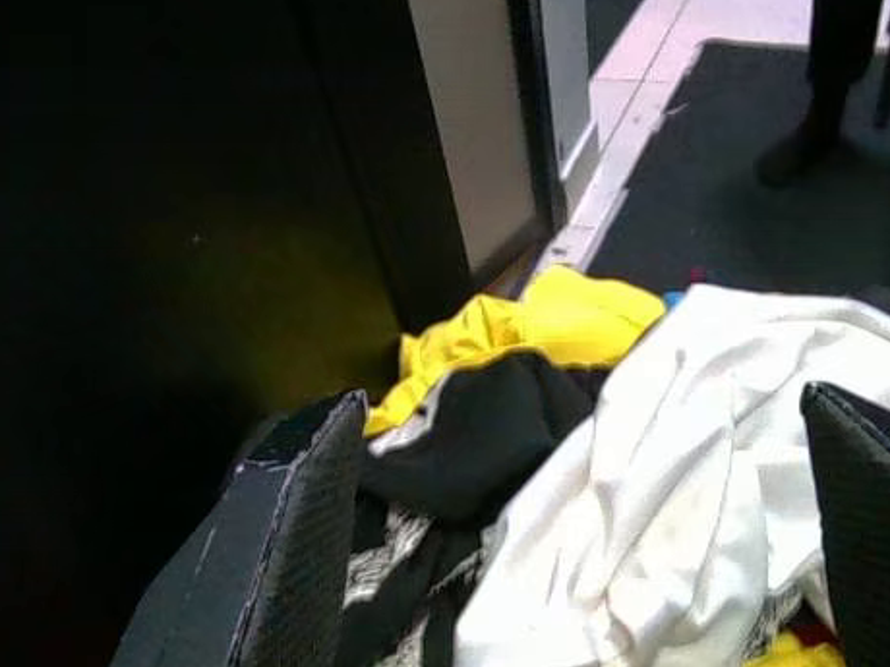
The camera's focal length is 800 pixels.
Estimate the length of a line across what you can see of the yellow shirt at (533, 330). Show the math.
Physical size ~ 14.9 cm
Edges: (400, 369), (651, 296)
Size in pixels = sqrt((651 - 400)**2 + (369 - 296)**2) = 261 px
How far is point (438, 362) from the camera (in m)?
0.444
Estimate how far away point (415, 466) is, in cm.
29.7
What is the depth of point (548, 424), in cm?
30.3
